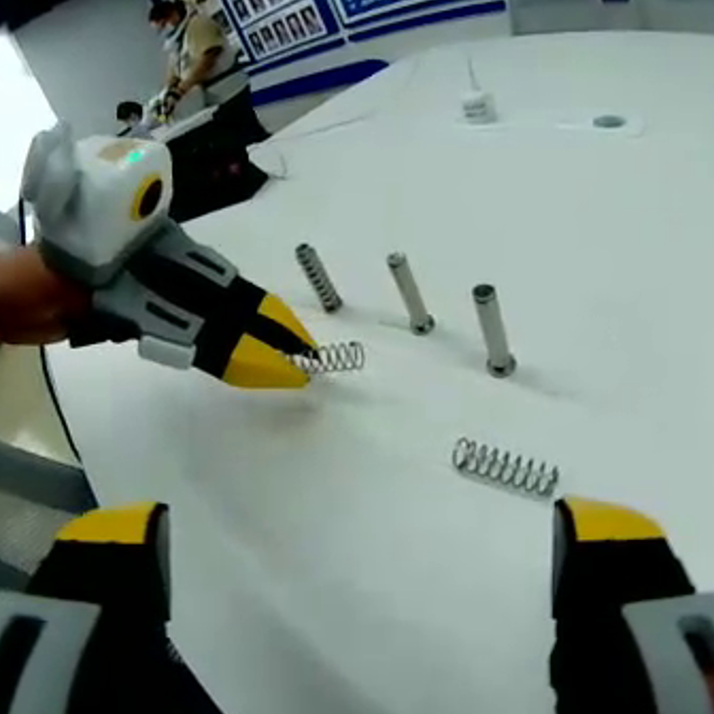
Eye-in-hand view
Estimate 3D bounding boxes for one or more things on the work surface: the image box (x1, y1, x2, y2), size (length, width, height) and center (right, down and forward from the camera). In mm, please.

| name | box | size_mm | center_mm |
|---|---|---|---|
| metal pin | [472, 285, 516, 378] | [13, 9, 56] | [72, -11, 226] |

